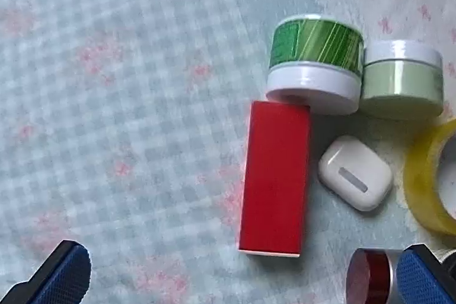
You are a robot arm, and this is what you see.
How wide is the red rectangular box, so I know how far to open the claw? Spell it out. four centimetres
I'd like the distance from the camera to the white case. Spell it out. twenty-seven centimetres
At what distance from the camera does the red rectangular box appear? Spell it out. twenty-five centimetres
